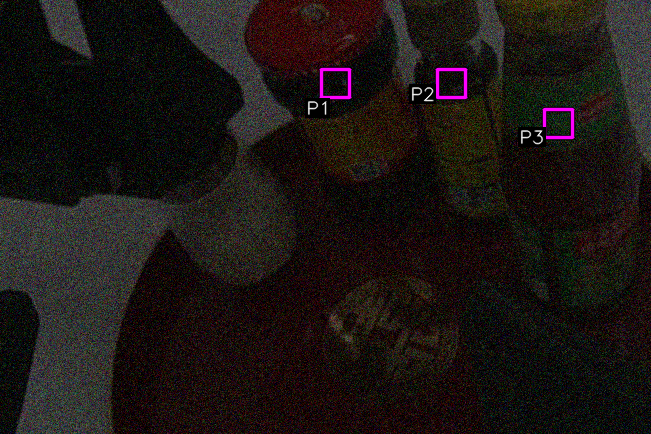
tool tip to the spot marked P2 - 202 mm
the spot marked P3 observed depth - 250 mm
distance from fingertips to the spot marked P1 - 201 mm
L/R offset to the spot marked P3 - right: 101 mm
